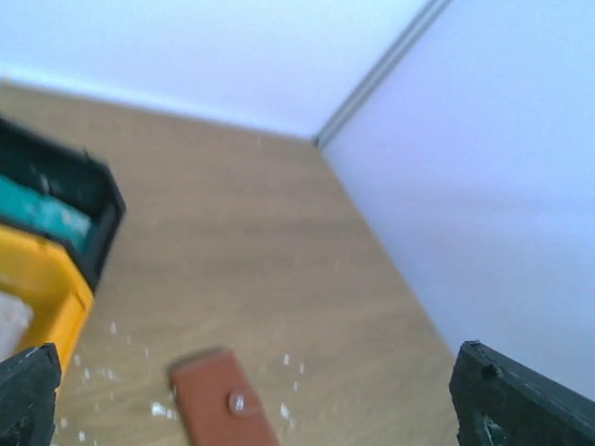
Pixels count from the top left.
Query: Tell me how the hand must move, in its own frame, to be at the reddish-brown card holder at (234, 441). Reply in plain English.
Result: 1.6 cm left, 27.2 cm down and 18.6 cm forward in the hand's frame.
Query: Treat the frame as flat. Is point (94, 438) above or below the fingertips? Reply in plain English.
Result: Point (94, 438) appears below the fingertips in the frame.
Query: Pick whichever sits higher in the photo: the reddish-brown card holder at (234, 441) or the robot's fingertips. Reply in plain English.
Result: In the photo, the robot's fingertips appear higher than the reddish-brown card holder at (234, 441).
